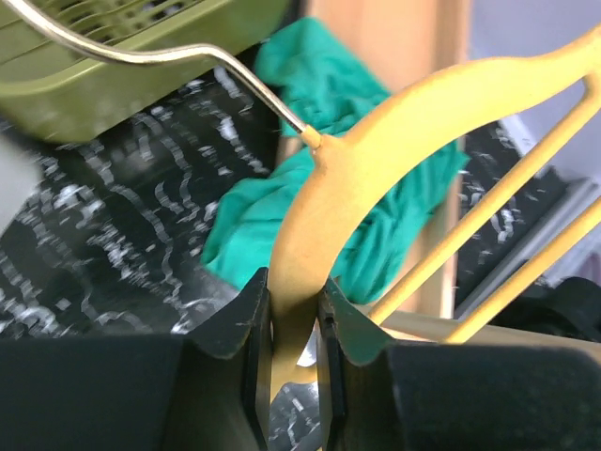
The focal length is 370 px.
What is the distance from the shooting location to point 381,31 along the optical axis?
21.02 inches

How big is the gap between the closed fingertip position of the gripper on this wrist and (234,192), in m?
0.270

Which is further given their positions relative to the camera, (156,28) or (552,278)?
(552,278)

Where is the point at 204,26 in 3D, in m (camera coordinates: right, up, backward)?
(-0.084, 0.174, -0.313)

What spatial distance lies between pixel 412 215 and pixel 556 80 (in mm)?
362

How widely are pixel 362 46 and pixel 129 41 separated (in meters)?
0.353

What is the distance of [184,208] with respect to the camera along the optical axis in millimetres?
429

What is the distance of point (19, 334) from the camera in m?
0.366

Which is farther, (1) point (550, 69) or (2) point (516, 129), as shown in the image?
(2) point (516, 129)

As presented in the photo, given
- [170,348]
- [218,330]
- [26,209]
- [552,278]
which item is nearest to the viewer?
[170,348]

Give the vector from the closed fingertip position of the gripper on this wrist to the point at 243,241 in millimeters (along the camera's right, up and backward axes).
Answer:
(-58, 6, -226)

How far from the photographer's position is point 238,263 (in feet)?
1.259

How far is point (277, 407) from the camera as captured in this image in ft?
1.416

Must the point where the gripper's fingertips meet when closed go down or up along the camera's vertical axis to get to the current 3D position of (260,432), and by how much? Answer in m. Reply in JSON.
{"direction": "down", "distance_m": 0.030}

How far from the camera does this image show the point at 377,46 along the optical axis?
52.9 cm

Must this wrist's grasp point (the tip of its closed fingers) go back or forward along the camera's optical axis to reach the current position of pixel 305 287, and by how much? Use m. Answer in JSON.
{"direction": "back", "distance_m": 0.032}

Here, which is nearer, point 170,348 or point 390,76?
point 170,348

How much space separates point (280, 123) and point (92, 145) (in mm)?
222

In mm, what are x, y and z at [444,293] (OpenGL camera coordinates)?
(178, -81, -455)

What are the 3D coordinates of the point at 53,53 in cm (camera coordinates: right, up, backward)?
(-26.6, 18.8, -38.7)

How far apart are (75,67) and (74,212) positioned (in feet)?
0.624

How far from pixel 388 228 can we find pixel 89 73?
316 millimetres

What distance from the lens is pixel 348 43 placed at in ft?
1.690

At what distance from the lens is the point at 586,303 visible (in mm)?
410

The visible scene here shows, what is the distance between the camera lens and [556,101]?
598mm

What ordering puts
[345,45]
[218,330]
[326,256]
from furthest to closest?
1. [345,45]
2. [326,256]
3. [218,330]

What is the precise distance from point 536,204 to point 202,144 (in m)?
0.536
